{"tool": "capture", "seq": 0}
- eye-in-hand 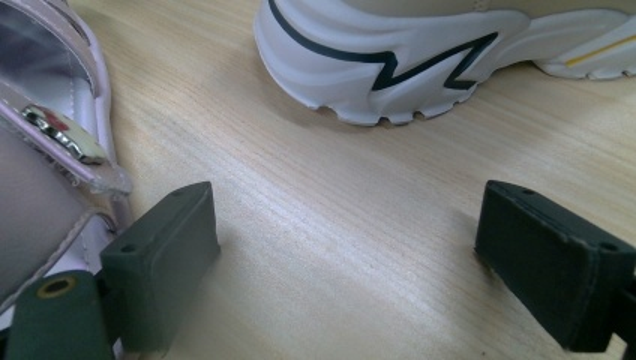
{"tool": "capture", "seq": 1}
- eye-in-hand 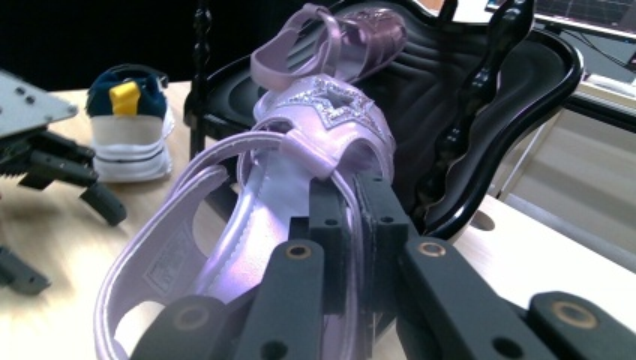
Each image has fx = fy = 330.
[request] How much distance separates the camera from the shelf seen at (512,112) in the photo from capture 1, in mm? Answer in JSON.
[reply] {"value_mm": 264}
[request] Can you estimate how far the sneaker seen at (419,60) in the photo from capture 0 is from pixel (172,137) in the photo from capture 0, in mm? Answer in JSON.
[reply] {"value_mm": 93}
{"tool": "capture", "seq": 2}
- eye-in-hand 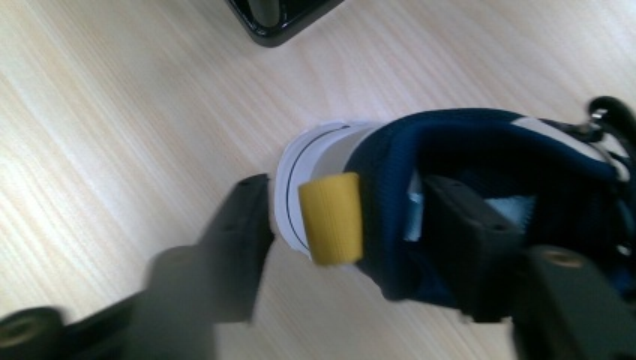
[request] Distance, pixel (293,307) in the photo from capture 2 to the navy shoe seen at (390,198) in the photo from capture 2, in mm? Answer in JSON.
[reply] {"value_mm": 132}
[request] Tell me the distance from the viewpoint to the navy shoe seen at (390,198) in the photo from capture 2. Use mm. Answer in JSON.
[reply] {"value_mm": 80}
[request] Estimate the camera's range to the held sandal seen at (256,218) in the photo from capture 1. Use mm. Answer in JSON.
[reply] {"value_mm": 124}
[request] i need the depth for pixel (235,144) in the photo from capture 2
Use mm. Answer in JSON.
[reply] {"value_mm": 187}
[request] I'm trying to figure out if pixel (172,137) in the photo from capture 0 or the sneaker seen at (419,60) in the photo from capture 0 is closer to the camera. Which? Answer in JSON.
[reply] {"value": "sneaker seen at (419,60) in the photo from capture 0"}
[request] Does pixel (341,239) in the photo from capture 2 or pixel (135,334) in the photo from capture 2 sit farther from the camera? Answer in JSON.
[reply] {"value": "pixel (341,239) in the photo from capture 2"}
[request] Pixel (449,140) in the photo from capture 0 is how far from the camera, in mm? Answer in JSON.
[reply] {"value_mm": 120}
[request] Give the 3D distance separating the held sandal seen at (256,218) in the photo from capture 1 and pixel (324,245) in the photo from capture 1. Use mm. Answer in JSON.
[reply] {"value_mm": 52}
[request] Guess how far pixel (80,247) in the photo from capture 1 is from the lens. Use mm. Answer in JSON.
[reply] {"value_mm": 274}
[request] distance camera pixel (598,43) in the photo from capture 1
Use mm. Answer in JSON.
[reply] {"value_mm": 1308}
